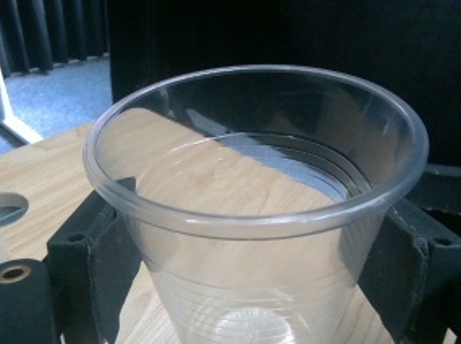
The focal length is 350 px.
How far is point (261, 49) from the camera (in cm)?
116.8
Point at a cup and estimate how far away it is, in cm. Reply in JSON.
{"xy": [272, 154], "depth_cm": 13.0}
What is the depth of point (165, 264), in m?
0.07
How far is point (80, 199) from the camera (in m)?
0.34
